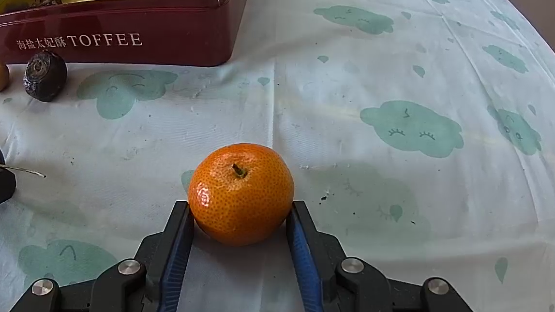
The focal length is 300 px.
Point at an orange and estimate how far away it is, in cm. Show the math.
Pixel: (241, 189)
Edges: (204, 230), (279, 155)
Size in the image = sqrt((279 - 204)**2 + (230 - 155)**2) = 106 px
Real size ~ 4.0 cm
Depth = focal length * real size / size in the image = 300 * 4.0 / 106 = 11.3 cm
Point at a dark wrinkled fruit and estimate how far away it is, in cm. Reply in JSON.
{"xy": [45, 75], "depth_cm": 16.7}
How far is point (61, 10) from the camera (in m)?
0.163
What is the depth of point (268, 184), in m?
0.105
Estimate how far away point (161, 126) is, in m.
0.160
